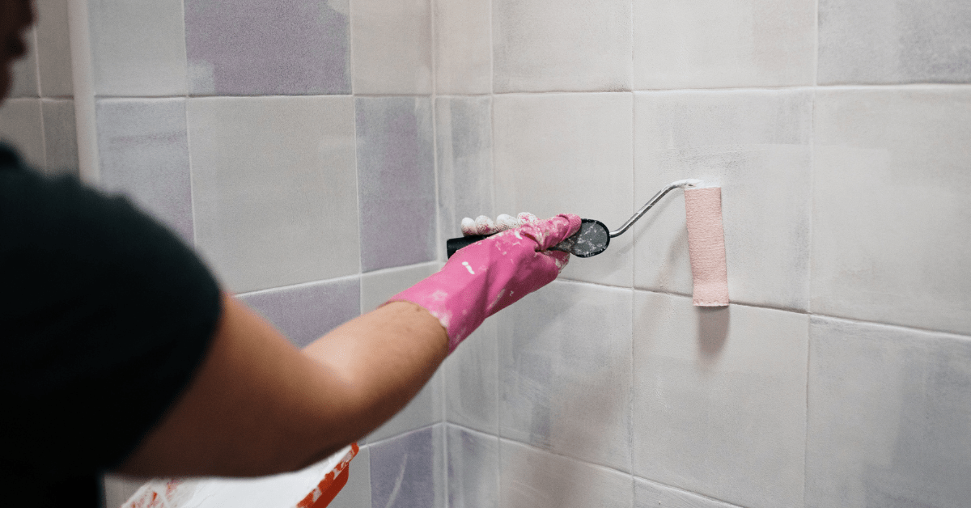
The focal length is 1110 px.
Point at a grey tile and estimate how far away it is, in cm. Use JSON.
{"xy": [273, 188], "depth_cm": 113.4}
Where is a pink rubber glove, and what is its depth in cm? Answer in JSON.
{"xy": [493, 276], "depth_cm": 92.5}
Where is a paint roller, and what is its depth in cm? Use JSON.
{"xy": [696, 239], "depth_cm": 103.4}
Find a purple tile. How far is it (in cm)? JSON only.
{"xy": [395, 180], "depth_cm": 124.1}
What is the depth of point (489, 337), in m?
1.253
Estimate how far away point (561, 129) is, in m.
1.147
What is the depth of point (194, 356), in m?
0.614
